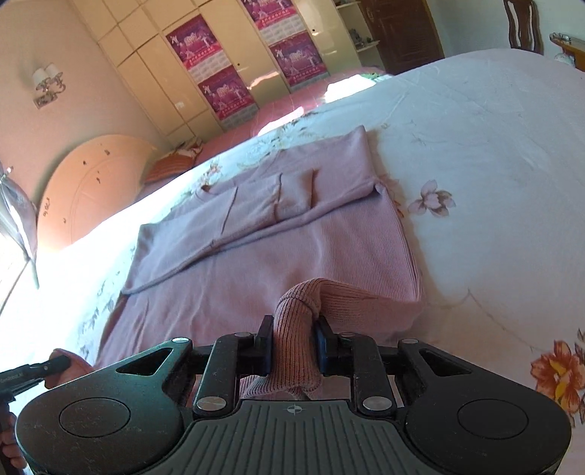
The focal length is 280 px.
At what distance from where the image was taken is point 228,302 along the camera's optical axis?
12.32 inches

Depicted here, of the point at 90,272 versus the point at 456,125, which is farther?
the point at 90,272

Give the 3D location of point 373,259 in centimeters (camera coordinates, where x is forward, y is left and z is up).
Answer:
(25.9, -7.7, -2.0)

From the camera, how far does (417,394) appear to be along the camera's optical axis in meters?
0.06

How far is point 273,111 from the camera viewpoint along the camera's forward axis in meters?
1.82

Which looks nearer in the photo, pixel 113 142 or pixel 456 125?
pixel 456 125

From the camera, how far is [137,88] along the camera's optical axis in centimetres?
219.4

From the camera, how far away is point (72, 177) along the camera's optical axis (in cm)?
131.9

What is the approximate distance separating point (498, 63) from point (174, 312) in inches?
32.56

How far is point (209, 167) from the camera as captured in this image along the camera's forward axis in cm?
69.0

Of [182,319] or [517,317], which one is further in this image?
[182,319]

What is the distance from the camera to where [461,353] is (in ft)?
0.55

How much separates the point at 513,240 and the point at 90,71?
2.88 metres

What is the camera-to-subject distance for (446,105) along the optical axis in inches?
15.90

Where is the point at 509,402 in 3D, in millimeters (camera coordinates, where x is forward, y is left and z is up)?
(44, -53, -39)

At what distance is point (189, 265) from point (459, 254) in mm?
362

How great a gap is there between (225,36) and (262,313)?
8.747ft

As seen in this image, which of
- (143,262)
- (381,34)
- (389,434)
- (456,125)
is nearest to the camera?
(389,434)

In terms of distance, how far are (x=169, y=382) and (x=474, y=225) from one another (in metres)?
0.28

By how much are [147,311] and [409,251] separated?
1.224ft

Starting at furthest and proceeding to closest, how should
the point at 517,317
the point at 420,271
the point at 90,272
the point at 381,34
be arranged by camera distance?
the point at 381,34
the point at 90,272
the point at 420,271
the point at 517,317

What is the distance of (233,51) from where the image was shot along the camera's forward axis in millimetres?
2150

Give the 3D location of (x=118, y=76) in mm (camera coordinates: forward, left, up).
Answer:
(2037, 1693, 1606)
